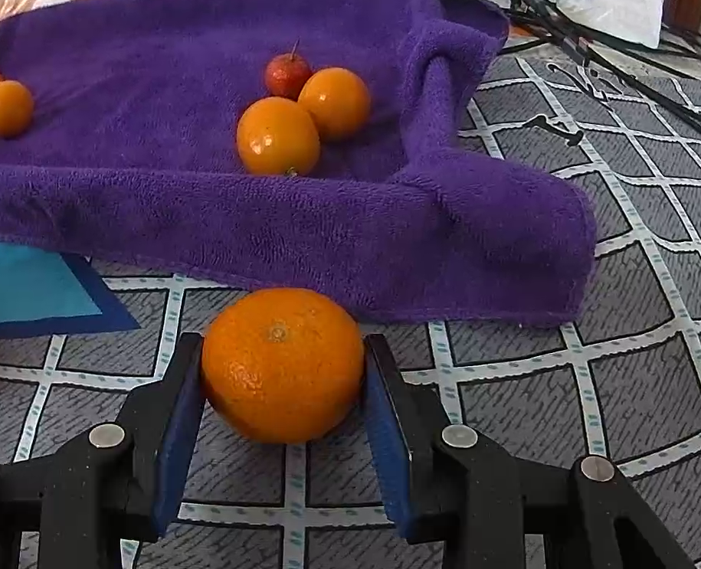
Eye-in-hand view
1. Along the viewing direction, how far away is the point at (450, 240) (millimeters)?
roughly 133 mm
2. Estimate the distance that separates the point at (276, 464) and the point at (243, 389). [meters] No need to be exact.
roughly 0.03 m
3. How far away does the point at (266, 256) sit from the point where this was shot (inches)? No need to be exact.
roughly 6 in
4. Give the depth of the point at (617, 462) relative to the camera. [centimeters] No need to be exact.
roughly 11 cm
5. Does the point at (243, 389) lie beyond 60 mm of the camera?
yes
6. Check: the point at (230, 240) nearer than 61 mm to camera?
no
